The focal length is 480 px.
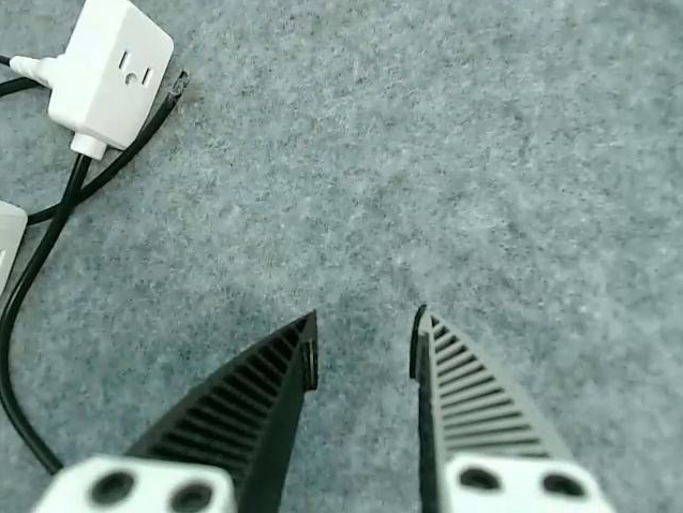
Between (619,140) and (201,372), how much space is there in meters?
0.150

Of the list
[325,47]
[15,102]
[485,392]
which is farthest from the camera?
[15,102]

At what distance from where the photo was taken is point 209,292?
0.165 meters

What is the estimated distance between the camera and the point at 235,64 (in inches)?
7.49

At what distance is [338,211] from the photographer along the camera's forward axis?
16.3 centimetres

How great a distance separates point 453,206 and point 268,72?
0.293 ft

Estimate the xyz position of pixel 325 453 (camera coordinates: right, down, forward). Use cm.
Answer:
(-0.5, 5.8, 14.2)

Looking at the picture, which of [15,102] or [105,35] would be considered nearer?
[105,35]

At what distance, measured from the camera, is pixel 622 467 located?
12.4 centimetres

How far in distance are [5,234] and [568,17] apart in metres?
0.206

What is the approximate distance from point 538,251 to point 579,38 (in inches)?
2.96

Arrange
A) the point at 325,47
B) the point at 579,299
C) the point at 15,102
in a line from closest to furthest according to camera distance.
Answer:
the point at 579,299 < the point at 325,47 < the point at 15,102

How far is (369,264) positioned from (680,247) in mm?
88

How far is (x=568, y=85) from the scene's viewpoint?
0.514 feet

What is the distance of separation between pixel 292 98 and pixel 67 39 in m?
0.118

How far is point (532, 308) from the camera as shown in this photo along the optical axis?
0.140 m

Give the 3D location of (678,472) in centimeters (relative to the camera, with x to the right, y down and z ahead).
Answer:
(8.5, 5.4, 12.1)

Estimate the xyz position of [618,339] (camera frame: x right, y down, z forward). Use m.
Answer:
(0.076, 0.023, 0.133)

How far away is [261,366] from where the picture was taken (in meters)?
0.108

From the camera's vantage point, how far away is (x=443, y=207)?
0.155 metres

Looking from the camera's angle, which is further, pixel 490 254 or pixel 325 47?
pixel 325 47

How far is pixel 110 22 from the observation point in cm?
16.2

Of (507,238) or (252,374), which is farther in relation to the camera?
(507,238)
